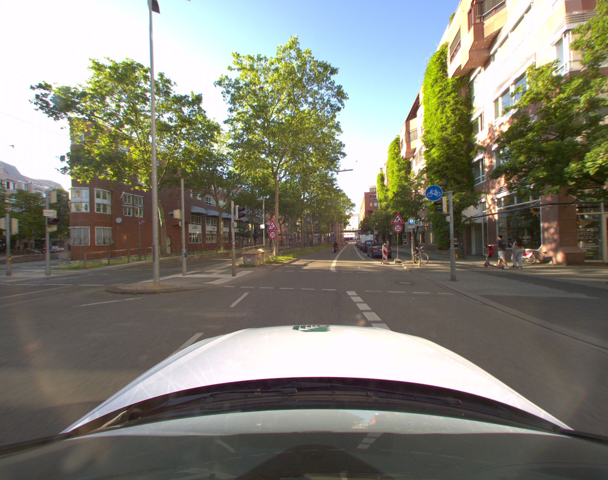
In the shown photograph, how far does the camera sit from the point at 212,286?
7.87 m

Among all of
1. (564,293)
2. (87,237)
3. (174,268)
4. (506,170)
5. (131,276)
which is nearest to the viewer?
(564,293)

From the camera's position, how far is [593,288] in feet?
22.8

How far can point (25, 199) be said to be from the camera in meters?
41.8

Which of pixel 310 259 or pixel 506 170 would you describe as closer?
pixel 506 170

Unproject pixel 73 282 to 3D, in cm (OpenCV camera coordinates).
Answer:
(-973, 181, 941)

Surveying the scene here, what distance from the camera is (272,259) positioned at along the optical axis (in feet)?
52.5

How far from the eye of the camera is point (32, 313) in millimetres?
5092

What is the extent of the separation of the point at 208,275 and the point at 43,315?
18.3 ft

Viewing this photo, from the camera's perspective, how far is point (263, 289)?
7258 millimetres

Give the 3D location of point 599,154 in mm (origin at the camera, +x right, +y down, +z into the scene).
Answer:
(10928, -3114, 8535)

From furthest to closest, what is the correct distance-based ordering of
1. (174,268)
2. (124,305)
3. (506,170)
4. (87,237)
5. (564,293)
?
(87,237) > (174,268) > (506,170) > (564,293) > (124,305)

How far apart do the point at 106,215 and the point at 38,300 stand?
1226 inches

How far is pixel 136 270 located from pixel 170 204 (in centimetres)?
3212

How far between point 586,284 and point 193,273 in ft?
50.1

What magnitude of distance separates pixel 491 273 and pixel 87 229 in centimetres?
4041

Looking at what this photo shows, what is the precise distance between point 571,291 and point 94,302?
43.3 ft

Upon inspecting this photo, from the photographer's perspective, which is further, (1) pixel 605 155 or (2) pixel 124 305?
(1) pixel 605 155

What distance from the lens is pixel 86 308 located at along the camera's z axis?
17.6 ft

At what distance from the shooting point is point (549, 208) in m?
12.3

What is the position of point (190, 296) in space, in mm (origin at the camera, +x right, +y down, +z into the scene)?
(-3354, 1625, 6487)

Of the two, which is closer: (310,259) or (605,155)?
(605,155)

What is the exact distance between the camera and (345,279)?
903cm
